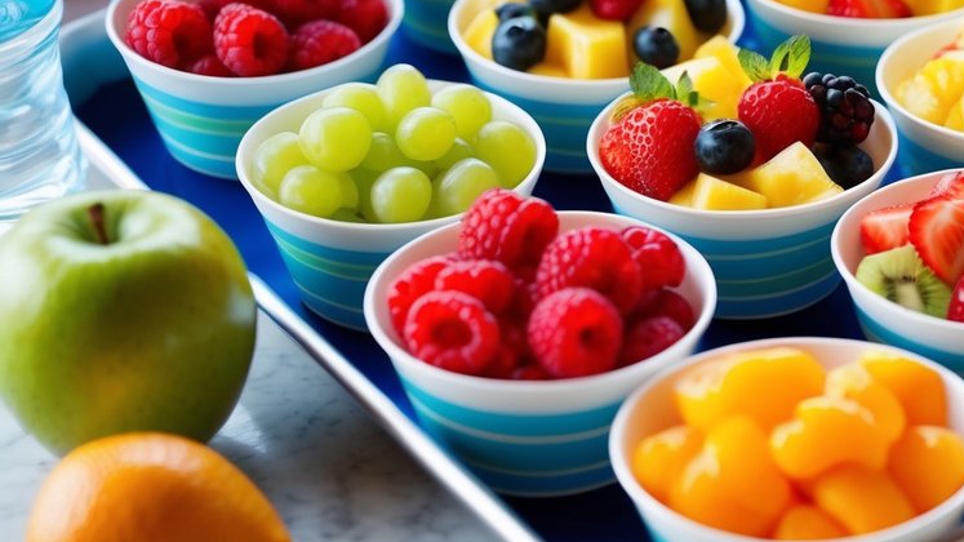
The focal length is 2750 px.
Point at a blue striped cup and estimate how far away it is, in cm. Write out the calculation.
Position in the image: (527, 409)
Endpoints: (404, 387), (692, 352)
Size in the image = sqrt((692 - 404)^2 + (387 - 352)^2) = 290 px
True size ≈ 7.9 cm
Distance = focal length * true size / size in the image = 2750 * 7.9 / 290 = 74.9 cm
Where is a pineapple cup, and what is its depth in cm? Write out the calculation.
Position in the image: (758, 235)
Endpoints: (551, 151), (876, 189)
Size in the image = sqrt((876 - 551)^2 + (189 - 151)^2) = 327 px
True size ≈ 9.8 cm
Distance = focal length * true size / size in the image = 2750 * 9.8 / 327 = 82.4 cm
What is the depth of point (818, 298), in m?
0.852
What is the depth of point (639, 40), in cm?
90.5
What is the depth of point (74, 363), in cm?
74.6
